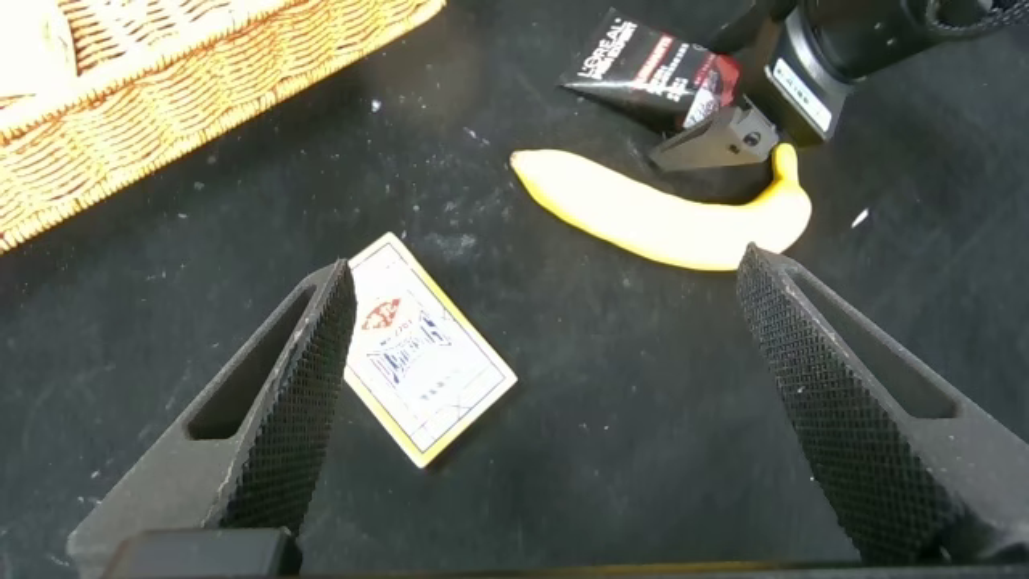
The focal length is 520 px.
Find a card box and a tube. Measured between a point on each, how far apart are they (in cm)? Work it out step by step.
Card box: at (428, 369), depth ≈ 24.1 cm
Tube: at (645, 73), depth ≈ 30.9 cm
Gap across the image ≈ 20.4 cm
Depth gap = 30.9 − 24.1 = 6.8 cm
Total distance = √(gap across the image² + depth gap²) = √(20.4² + 6.8²) = 21.5 cm
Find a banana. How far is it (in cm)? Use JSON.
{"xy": [660, 209], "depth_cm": 27.8}
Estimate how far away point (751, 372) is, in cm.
29.1
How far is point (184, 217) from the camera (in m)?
0.253
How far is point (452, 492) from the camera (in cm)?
24.2
